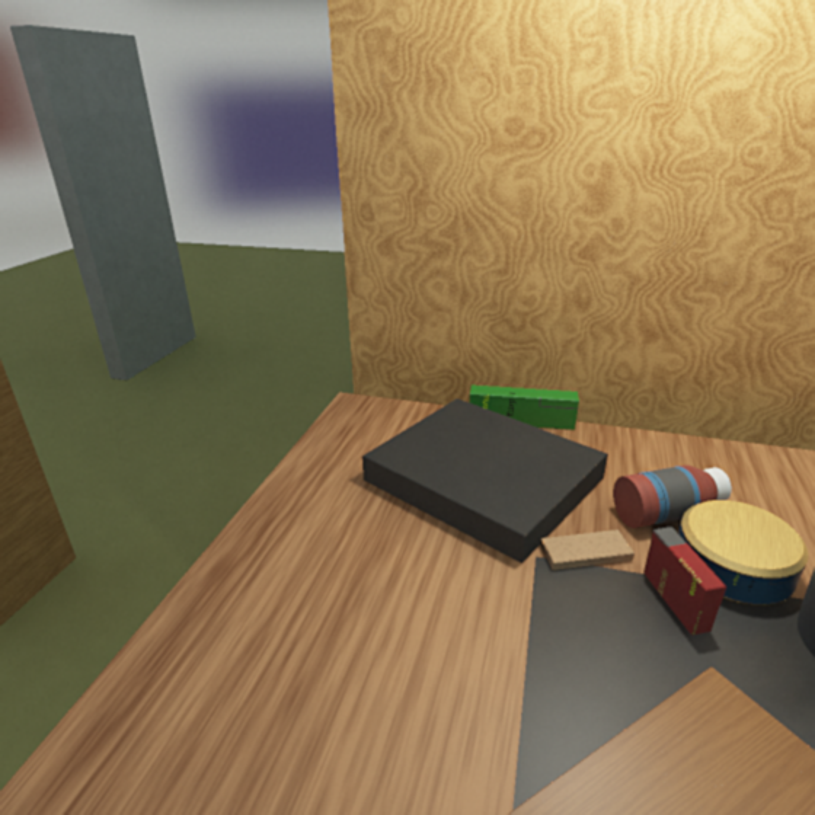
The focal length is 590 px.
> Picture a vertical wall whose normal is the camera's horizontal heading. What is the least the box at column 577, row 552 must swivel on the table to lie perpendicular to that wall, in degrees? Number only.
82
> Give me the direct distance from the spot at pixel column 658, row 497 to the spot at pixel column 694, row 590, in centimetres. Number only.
10.0
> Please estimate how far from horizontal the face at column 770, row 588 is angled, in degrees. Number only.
90
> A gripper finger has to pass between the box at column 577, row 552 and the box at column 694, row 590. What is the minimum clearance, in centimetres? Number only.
1.3
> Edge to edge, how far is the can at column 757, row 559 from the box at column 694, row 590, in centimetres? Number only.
1.4
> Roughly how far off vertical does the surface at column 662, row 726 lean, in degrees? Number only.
90
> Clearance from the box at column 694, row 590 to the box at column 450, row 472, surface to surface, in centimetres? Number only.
7.7
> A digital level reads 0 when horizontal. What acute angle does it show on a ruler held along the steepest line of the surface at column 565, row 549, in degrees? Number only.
0
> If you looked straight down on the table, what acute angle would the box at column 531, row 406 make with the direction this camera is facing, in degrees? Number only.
80
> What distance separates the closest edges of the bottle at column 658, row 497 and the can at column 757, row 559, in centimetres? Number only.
0.5
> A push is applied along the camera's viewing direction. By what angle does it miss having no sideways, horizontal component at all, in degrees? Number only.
61
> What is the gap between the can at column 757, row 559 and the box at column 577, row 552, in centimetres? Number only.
3.3
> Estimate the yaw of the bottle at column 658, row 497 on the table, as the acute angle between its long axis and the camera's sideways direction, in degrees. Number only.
14
